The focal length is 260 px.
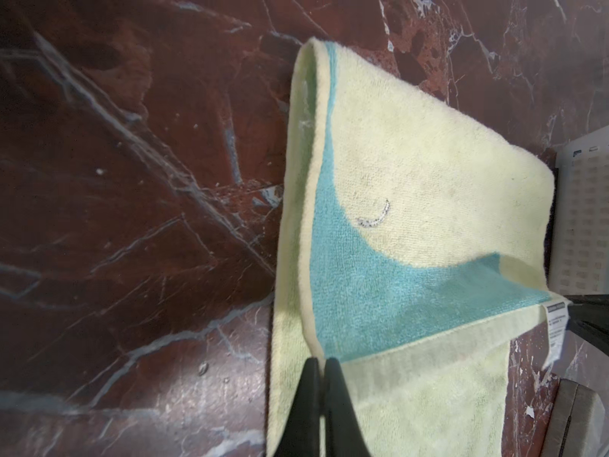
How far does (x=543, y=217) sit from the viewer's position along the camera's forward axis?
0.781 ft

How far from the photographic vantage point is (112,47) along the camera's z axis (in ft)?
0.326

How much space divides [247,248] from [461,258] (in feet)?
0.523

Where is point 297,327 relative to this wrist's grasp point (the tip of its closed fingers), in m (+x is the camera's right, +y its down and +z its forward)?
(-0.010, -0.003, 0.040)

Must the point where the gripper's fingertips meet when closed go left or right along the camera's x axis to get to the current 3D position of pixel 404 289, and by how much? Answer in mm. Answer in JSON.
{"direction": "right", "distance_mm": 57}

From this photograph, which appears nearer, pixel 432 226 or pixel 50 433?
pixel 50 433

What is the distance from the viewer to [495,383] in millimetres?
230

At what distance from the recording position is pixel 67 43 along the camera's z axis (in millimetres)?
94

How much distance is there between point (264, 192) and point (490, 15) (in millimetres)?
253

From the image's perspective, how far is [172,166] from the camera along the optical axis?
10.9 centimetres

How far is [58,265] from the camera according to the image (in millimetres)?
96

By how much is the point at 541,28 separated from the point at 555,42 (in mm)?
39

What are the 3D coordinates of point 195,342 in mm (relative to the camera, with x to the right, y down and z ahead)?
(-47, 46, 116)

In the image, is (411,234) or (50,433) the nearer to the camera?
(50,433)

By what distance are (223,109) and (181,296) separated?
7.8 cm

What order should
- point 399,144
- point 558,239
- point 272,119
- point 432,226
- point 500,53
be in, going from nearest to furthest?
point 272,119
point 399,144
point 432,226
point 500,53
point 558,239

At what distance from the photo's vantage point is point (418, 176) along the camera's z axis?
15.9 centimetres

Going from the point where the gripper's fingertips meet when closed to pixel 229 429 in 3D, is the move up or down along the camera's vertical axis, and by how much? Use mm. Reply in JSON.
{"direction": "down", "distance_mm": 38}

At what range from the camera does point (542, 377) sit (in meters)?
0.293

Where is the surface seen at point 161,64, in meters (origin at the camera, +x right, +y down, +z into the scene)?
(-0.056, -0.061, 0.106)

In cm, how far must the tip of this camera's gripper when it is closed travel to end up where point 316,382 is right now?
1.5

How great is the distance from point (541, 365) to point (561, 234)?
0.151 meters

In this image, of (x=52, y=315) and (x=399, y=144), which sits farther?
(x=399, y=144)

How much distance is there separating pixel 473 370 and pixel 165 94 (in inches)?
10.95

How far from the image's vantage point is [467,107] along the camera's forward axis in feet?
0.651

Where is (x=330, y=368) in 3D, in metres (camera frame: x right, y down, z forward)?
(0.009, 0.044, 0.086)

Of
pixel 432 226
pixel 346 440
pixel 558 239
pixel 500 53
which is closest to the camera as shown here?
pixel 346 440
